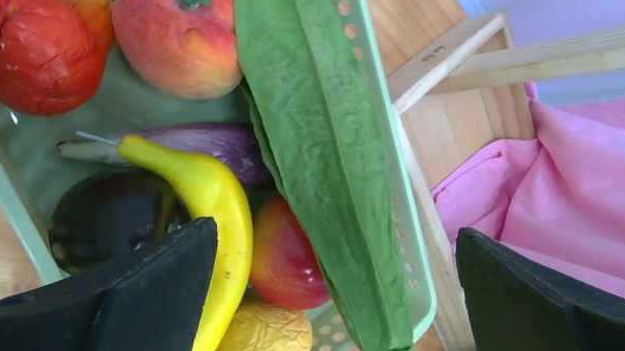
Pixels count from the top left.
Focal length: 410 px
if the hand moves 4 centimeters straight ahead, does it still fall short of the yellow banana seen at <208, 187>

Yes.

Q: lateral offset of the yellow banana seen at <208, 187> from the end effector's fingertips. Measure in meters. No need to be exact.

Left by 0.07 meters.

